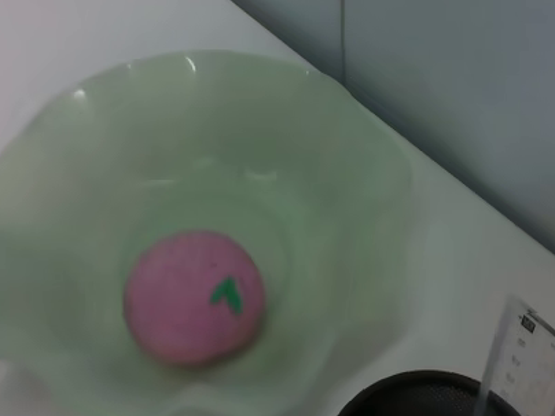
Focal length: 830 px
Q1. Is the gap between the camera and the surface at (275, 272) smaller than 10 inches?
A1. No.

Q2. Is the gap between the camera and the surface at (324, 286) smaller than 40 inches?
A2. Yes.

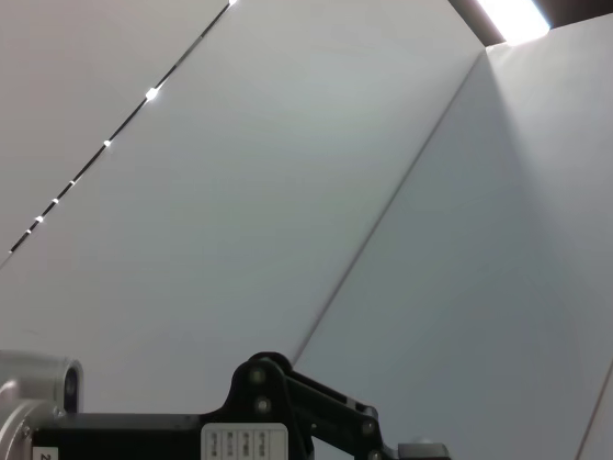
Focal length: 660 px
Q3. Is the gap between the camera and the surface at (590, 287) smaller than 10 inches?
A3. No.

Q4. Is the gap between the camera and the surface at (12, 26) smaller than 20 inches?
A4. No.

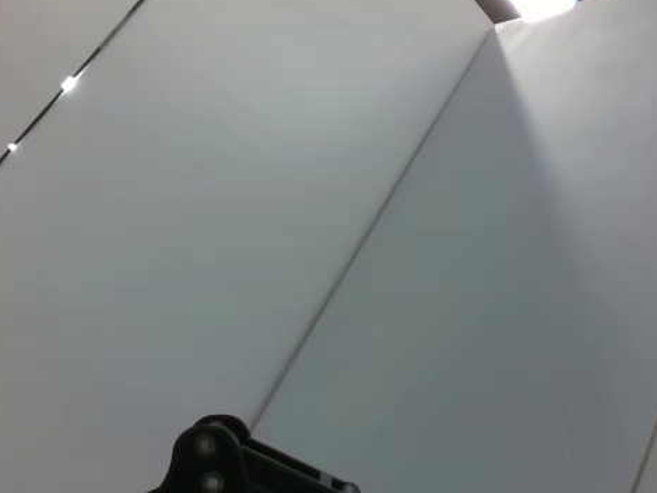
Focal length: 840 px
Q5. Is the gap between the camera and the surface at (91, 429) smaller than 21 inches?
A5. No.

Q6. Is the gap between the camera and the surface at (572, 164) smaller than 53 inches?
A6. Yes.

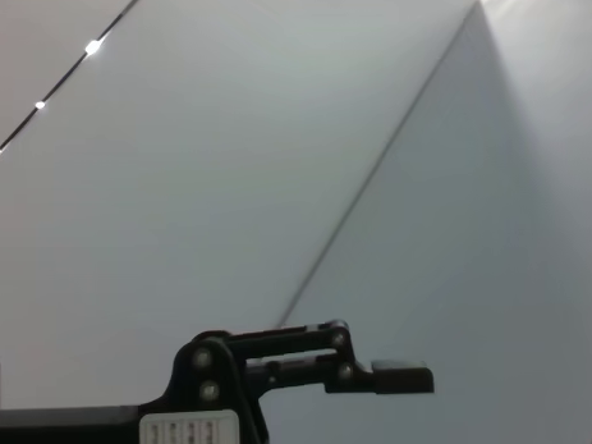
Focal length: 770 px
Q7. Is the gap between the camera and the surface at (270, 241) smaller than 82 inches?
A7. Yes.

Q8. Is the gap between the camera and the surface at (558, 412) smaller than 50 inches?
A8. Yes.

